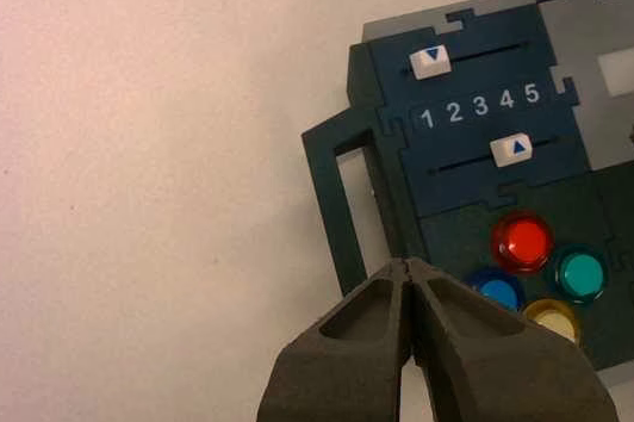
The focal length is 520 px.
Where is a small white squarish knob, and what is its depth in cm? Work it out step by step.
Location: (511, 149)
Edge pixels: (493, 155), (532, 144)
Size in the image = sqrt((532 - 493)**2 + (155 - 144)**2) = 41 px
Physical size ~ 2.0 cm
Distance = focal length * physical size / size in the image = 520 * 2.0 / 41 = 25.4 cm
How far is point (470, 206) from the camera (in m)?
0.271
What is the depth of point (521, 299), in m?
0.263
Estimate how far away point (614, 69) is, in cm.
29.1
